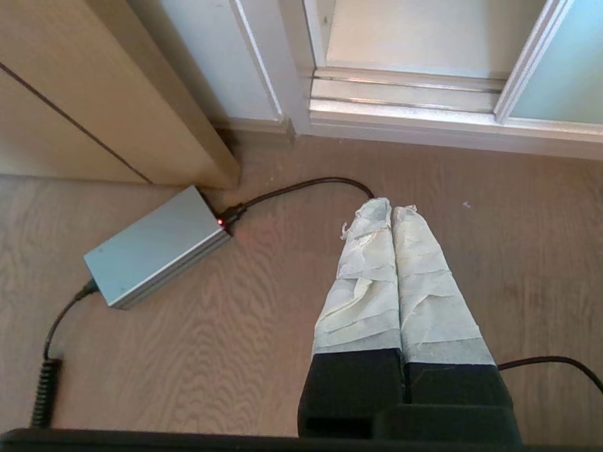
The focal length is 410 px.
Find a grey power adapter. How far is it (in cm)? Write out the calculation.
Pixel: (170, 239)
Opposite edges: (99, 287), (212, 209)
Apparent size = √((212 − 99)² + (287 − 209)²) = 137 px
Physical size ≈ 21.1 cm
Depth = focal length × physical size / apparent size = 410 × 21.1 / 137 = 63.1 cm
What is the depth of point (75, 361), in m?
0.664
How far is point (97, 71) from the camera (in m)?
0.416
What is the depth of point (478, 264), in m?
0.689
